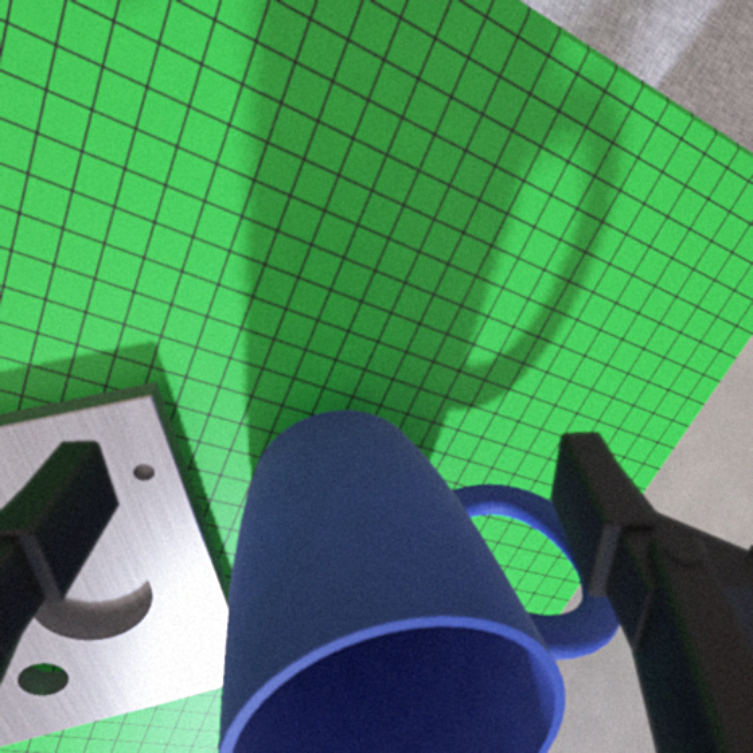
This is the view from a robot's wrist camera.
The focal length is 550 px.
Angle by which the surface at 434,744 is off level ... 89°
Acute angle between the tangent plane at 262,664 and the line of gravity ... 0°
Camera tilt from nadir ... 27°
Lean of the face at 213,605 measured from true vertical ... 90°
